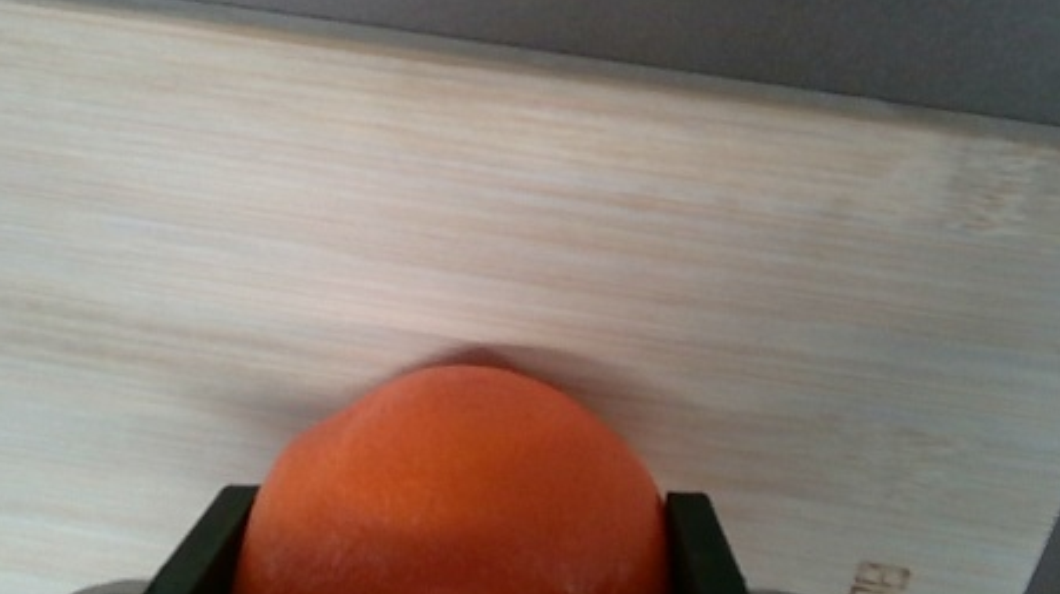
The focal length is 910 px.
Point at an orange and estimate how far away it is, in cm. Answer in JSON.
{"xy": [450, 588], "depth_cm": 12.1}
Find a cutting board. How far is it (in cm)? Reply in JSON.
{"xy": [95, 240], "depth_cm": 16.2}
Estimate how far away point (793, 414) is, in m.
0.162
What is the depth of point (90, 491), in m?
0.184
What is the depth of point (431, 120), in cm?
14.9
